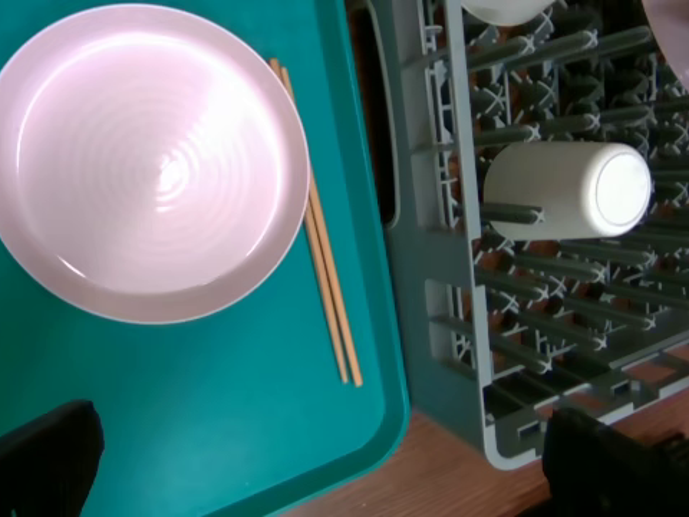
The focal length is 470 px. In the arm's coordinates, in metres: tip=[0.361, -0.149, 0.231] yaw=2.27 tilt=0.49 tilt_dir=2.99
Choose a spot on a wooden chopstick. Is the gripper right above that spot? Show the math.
Wooden chopstick: at (317, 234)
Spot straight below the gripper: (194, 264)
Gap right in the picture ~ 0.087 m
Gap up in the picture ~ 0.018 m
Picture right, in the arm's axes = (cos(yaw), sin(yaw)) = (cos(2.27), sin(2.27)) = (-0.644, 0.765)
Picture up, in the arm's axes = (-sin(yaw), cos(yaw)) = (-0.765, -0.644)
Move = gap right * picture right + gap up * picture up = 0.087 * (-0.644, 0.765) + 0.018 * (-0.765, -0.644) = (-0.070, 0.055) m
New position = tip + move = (0.361, -0.149) + (-0.070, 0.055) = (0.291, -0.094) m
Length of the move = sqrt((-0.070)**2 + 0.055**2) = 0.089 m
Lined up (within 0.02 m)? 0.089 >= 0.02, so no
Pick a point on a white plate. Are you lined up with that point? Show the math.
White plate: at (142, 144)
Spot straight below the gripper: (194, 264)
Gap right in the picture ~ -0.029 m
Gap up in the picture ~ 0.076 m
Picture right, in the arm's axes = (cos(yaw), sin(yaw)) = (cos(2.27), sin(2.27)) = (-0.644, 0.765)
Picture up, in the arm's axes = (-sin(yaw), cos(yaw)) = (-0.765, -0.644)
Move = gap right * picture right + gap up * picture up = -0.029 * (-0.644, 0.765) + 0.076 * (-0.765, -0.644) = (-0.039, -0.071) m
New position = tip + move = (0.361, -0.149) + (-0.039, -0.071) = (0.322, -0.220) m
Length of the move = sqrt((-0.039)**2 + (-0.071)**2) = 0.081 m
Lined up (within 0.02 m)? 0.081 >= 0.02, so no
